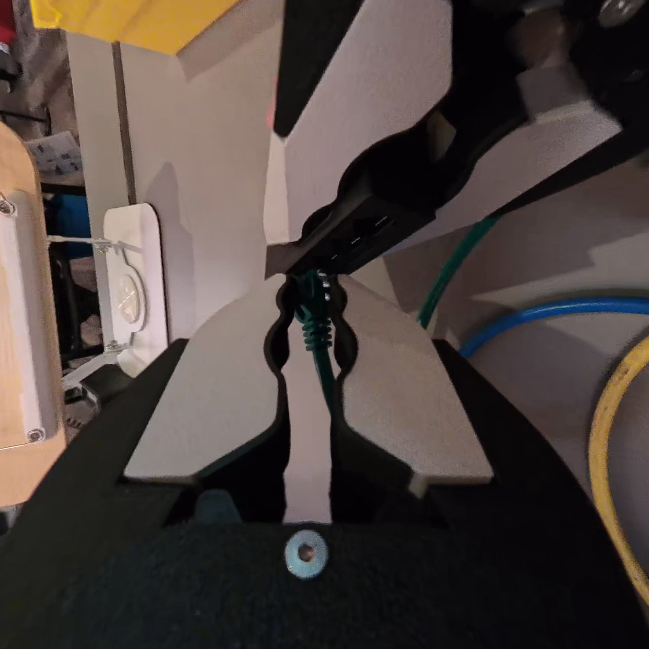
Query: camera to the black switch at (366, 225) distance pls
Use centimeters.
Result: 11.0 cm
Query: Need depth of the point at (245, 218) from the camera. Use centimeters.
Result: 28.1 cm
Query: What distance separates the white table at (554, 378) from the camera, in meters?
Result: 0.162 m
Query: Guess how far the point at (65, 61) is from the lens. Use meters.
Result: 2.212 m
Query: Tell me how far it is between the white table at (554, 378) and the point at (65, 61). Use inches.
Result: 129.2 in
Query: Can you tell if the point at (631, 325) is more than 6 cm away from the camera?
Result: yes
